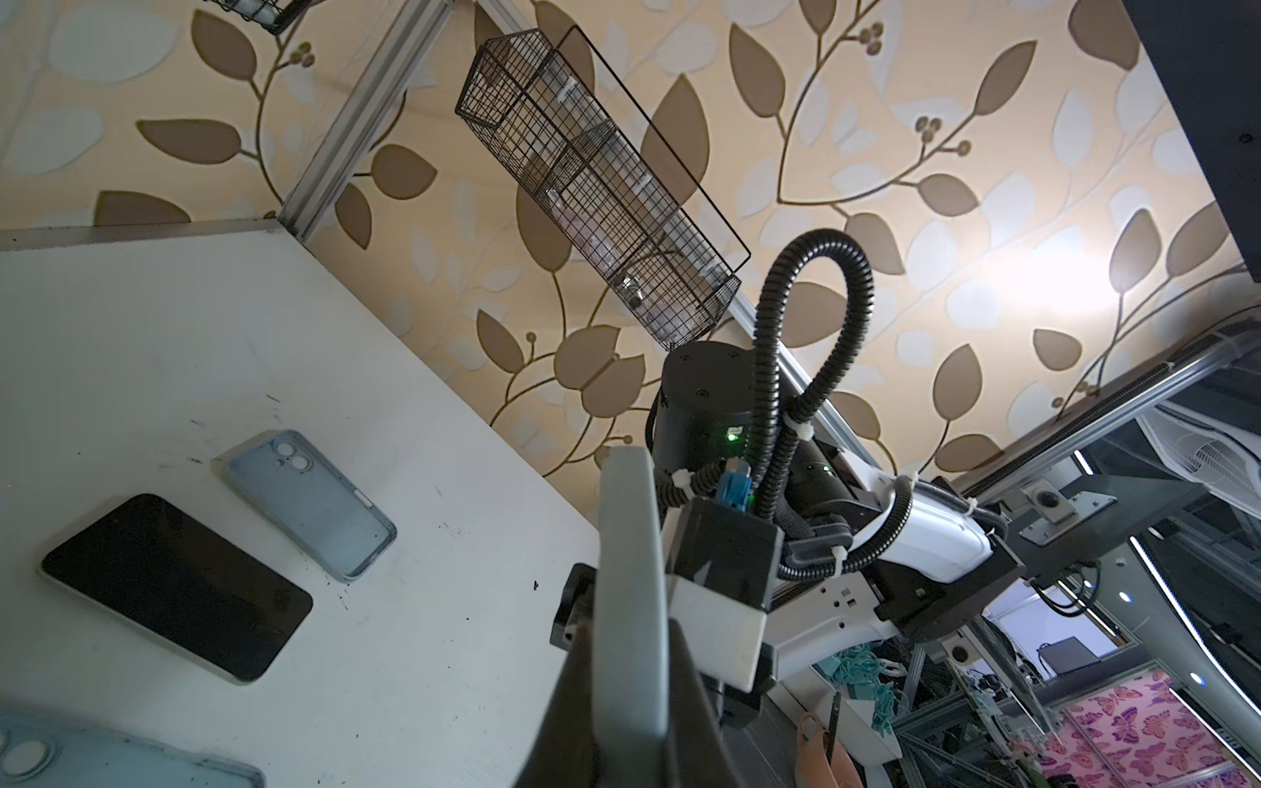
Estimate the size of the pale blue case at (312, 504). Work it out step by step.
Real size ≈ 15.1 cm
Endpoints: (250, 446), (372, 561)
Size in pixels = √((372 - 250)² + (561 - 446)²) = 168 px
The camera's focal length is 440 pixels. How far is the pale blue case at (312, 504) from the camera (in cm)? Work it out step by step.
Depth = focal length × real size / size in pixels = 440 × 15.1 / 168 = 39.5 cm
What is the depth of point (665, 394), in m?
0.239
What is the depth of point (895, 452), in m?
0.721
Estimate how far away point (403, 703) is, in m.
0.381
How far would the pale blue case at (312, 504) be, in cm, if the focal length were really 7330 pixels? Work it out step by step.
Depth = focal length × real size / size in pixels = 7330 × 15.1 / 168 = 658.8 cm
